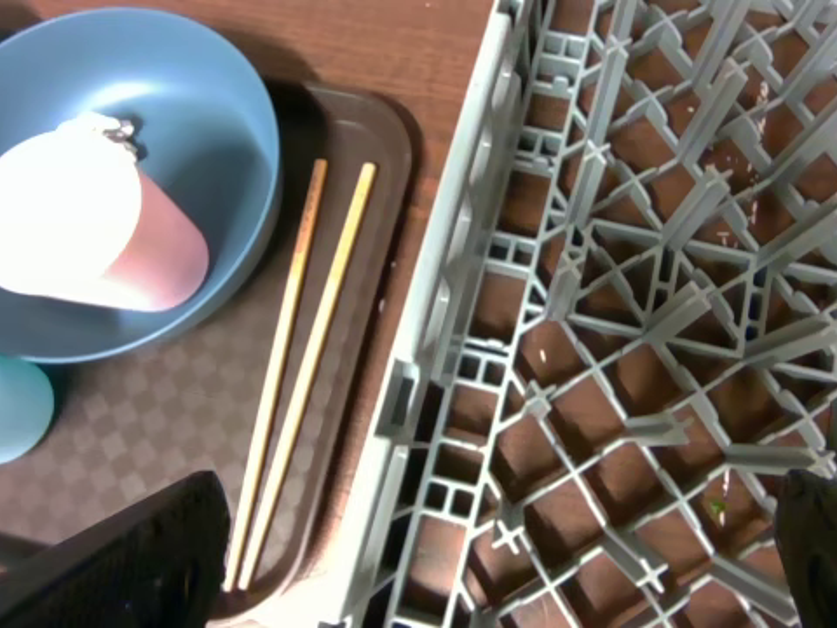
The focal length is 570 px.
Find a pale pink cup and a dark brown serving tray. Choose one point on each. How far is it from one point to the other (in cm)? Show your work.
Pale pink cup: at (82, 236), depth ≈ 24.0 cm
Dark brown serving tray: at (156, 417), depth ≈ 31.1 cm
Difference in the image plane ≈ 9.1 cm
Depth difference = 31.1 − 24.0 = 7.1 cm
Distance = √(difference in the image plane² + depth difference²) = √(9.1² + 7.1²) = 11.5 cm
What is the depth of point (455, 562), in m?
0.29
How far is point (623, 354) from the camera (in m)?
0.30
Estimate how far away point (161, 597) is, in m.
0.08
